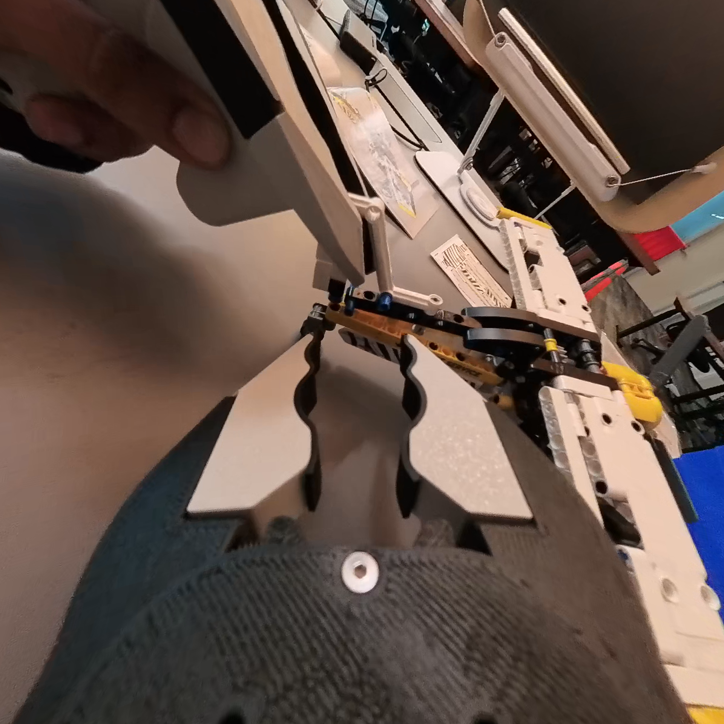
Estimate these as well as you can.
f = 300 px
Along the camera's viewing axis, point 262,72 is 79 millimetres out.
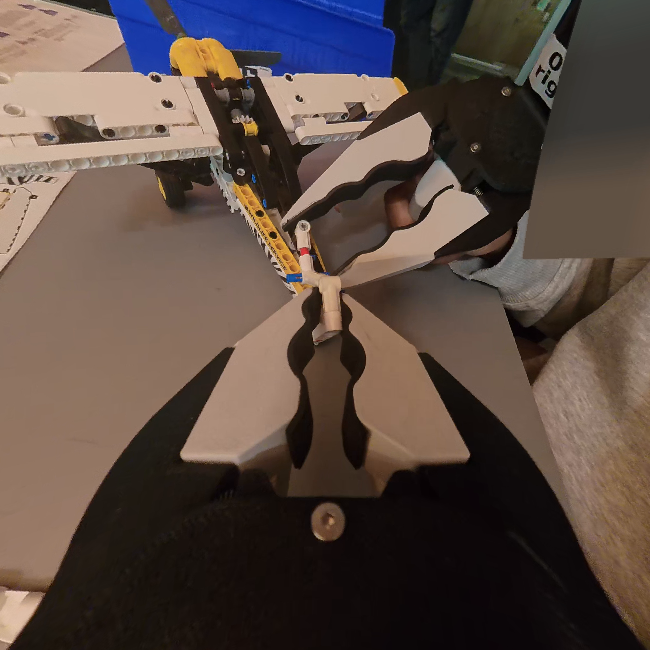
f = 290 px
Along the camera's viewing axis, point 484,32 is 3121 millimetres out.
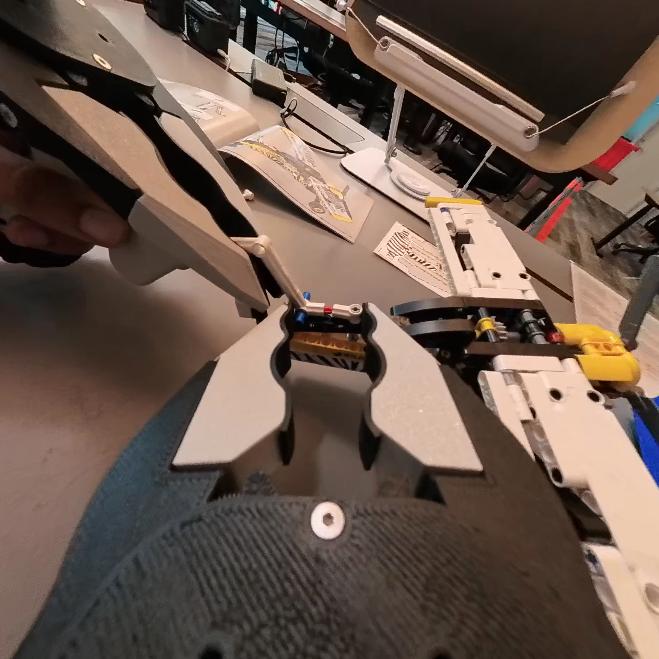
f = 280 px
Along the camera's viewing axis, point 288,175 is 313 millimetres out.
